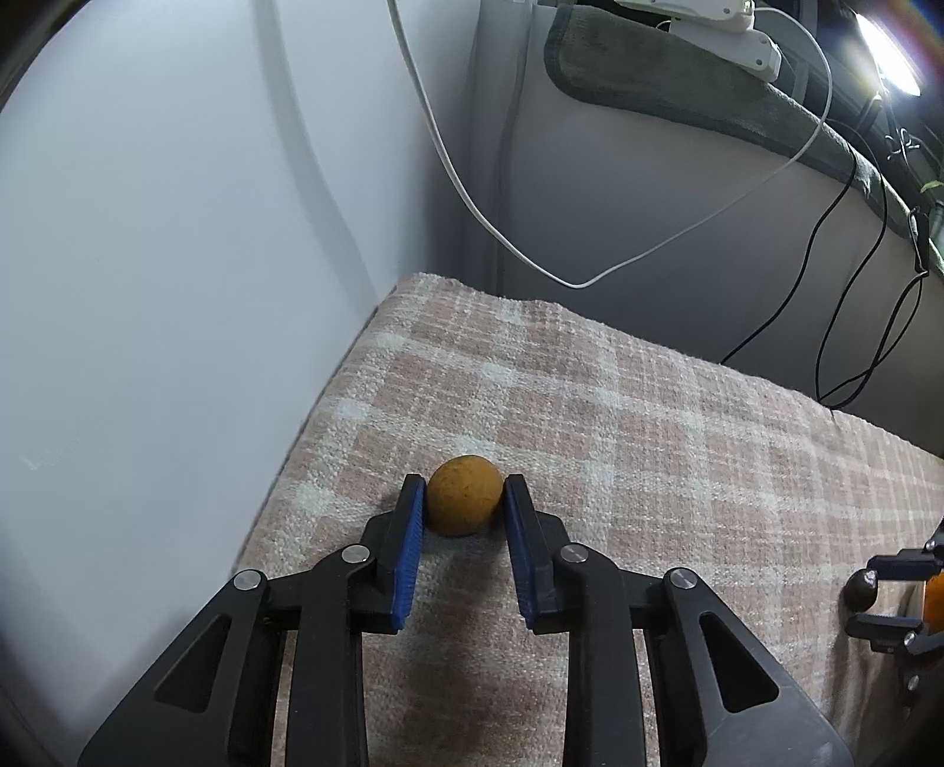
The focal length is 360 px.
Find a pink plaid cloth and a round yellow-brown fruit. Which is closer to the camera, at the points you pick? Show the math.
Pink plaid cloth: pixel (649, 413), depth ≈ 15.0 cm
Round yellow-brown fruit: pixel (464, 496), depth ≈ 10.7 cm
Comparison: 10.7 < 15.0
Closer: round yellow-brown fruit
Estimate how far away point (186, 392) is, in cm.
7.0
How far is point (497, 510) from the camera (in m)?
0.113
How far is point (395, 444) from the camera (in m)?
0.131
